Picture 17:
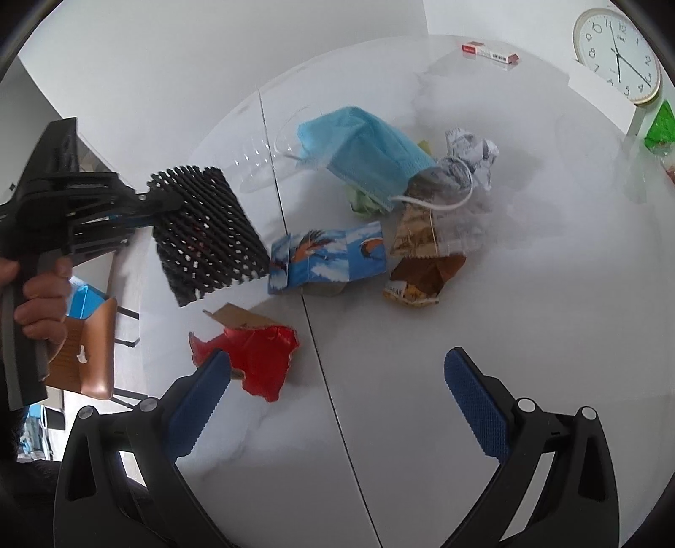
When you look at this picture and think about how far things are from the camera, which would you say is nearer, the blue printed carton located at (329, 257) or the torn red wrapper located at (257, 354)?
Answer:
The torn red wrapper
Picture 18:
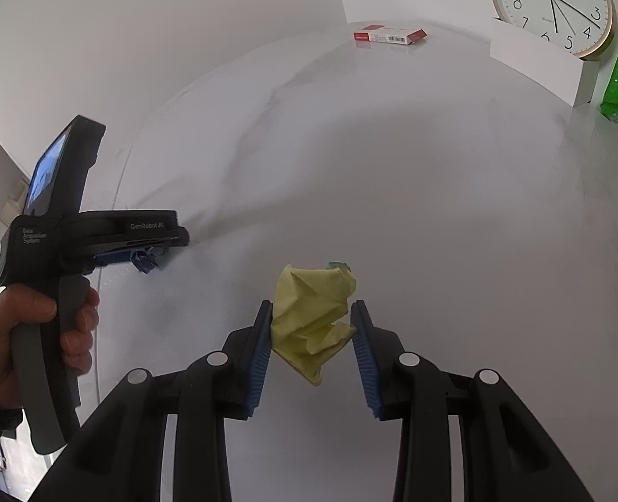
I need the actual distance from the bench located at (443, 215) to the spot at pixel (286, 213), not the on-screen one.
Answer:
13.1 cm
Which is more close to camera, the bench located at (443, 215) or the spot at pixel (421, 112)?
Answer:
The bench located at (443, 215)
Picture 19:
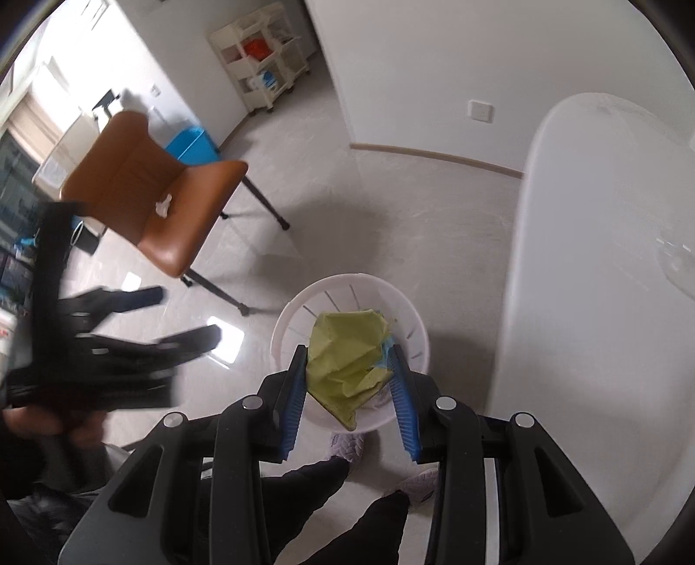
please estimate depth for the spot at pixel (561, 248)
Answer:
16.4 cm
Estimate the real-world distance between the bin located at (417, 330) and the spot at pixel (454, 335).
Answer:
54.3 cm
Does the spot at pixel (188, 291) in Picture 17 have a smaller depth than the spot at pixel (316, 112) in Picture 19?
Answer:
Yes
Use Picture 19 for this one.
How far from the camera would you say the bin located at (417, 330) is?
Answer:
40.3 cm
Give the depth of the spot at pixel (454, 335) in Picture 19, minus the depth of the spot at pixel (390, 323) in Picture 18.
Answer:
70.5 cm
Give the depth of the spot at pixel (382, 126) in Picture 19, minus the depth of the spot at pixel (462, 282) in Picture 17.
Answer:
90.7 cm
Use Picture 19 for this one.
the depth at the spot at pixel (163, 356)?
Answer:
12.4 cm
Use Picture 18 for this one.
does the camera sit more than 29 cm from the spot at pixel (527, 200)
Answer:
No
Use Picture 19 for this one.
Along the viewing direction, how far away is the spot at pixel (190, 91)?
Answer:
116.7 cm
